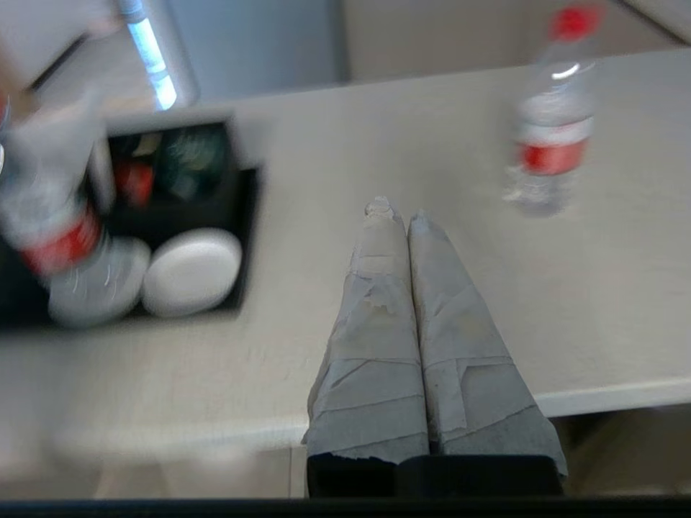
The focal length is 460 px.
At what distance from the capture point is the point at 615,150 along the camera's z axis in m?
0.56

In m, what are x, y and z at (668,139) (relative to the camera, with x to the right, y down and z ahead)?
(0.400, -0.150, 0.571)

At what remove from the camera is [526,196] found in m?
0.51

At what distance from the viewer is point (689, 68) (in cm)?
68.6

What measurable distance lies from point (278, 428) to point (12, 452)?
0.700ft

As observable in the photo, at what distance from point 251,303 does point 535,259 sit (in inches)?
10.82

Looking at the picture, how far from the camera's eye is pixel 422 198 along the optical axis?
1.732 ft

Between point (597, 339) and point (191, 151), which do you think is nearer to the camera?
point (597, 339)

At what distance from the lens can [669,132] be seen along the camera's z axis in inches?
22.83

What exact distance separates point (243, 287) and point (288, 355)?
0.10m

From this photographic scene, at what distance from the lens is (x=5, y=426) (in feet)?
1.25

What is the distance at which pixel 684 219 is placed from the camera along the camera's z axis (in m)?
0.47

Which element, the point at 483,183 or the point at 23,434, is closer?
the point at 23,434

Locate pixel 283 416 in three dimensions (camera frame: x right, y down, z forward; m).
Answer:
(-0.051, 0.125, 0.367)

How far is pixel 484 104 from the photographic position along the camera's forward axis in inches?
26.16

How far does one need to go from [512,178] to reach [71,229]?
0.46 m

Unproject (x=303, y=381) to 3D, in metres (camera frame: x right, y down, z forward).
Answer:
(-0.037, 0.100, 0.377)

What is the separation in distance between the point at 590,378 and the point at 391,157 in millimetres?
348

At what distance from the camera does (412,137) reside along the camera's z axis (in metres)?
0.62

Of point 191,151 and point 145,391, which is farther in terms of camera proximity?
point 191,151
